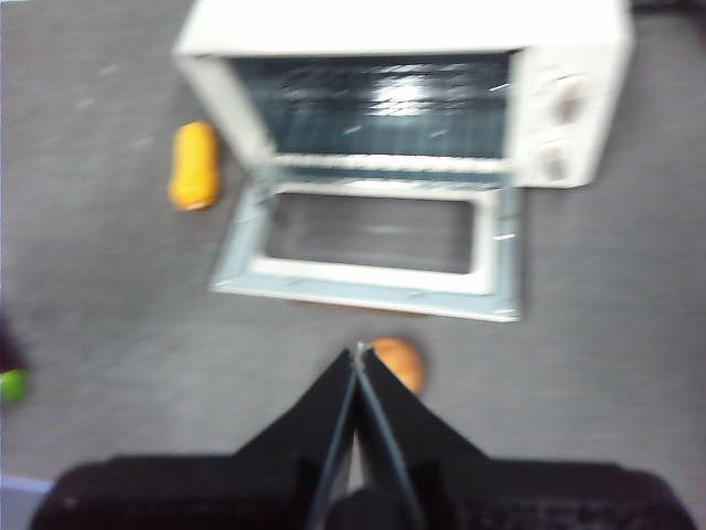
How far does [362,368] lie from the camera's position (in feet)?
0.379

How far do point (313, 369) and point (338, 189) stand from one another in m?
0.203

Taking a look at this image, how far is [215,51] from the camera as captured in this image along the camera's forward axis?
1.379 feet

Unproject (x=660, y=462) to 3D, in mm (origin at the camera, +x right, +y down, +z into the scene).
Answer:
(242, 161, 404)

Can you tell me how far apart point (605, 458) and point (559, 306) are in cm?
13.7

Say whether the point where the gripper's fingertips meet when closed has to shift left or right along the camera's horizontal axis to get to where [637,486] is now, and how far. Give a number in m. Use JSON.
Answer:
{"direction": "right", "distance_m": 0.031}

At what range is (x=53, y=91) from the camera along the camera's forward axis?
29.41 inches

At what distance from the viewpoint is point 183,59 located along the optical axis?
17.17 inches

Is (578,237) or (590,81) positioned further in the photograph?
(578,237)

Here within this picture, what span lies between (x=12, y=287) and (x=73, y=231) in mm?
94

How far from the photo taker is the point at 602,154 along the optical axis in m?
0.544

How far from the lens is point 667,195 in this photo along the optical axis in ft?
1.671

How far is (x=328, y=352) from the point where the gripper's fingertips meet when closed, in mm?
369

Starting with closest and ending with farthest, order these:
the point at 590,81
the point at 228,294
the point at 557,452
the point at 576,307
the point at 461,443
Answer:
the point at 461,443, the point at 590,81, the point at 557,452, the point at 576,307, the point at 228,294

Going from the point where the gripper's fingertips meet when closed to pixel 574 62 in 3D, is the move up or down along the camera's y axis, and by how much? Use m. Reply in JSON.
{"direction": "up", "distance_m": 0.174}

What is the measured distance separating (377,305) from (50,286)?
39.7 cm

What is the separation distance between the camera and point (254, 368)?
50.0cm

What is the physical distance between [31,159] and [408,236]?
540 millimetres

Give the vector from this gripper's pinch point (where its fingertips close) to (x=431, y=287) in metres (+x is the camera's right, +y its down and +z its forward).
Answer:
(0.067, -0.003, 0.338)

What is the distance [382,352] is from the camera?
44.2 cm

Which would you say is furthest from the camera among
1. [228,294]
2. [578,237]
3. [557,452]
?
[228,294]

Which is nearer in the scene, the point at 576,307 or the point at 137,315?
the point at 576,307

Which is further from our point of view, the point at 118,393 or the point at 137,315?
the point at 137,315

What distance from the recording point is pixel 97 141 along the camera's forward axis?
681 mm

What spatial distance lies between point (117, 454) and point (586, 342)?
0.456 m

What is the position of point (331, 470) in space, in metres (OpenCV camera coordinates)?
(-0.005, 0.035, 0.085)

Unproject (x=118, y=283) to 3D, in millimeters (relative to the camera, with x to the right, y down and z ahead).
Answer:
(-278, 23, 571)
